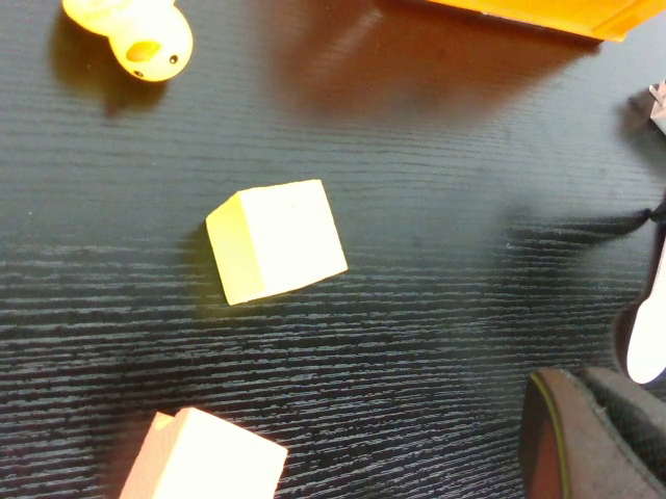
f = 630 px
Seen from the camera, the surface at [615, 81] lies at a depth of 17.9 inches.
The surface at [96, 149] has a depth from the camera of 9.5 inches.
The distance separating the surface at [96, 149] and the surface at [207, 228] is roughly 2.0 inches.
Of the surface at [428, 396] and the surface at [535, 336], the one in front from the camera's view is the surface at [428, 396].
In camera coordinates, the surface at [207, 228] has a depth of 10.0 inches.
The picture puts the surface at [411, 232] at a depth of 12.4 inches.
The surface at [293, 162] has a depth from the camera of 11.3 inches.
